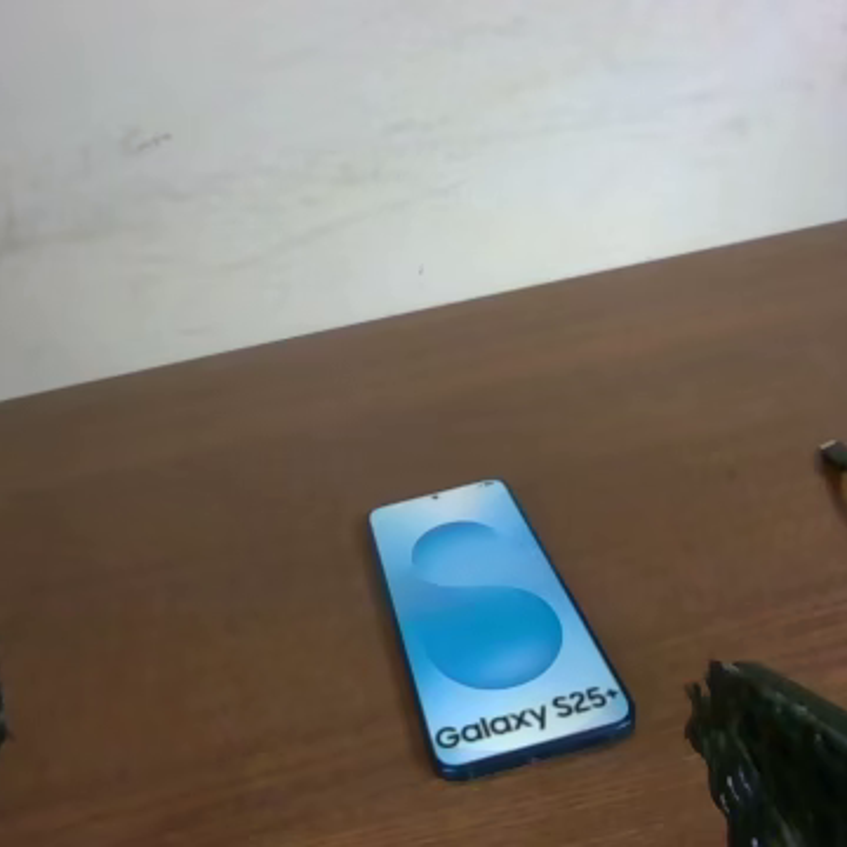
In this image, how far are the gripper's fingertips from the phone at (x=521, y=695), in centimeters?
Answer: 21.0
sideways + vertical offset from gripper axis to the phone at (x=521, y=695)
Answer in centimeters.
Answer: 5.9 right; 14.4 down
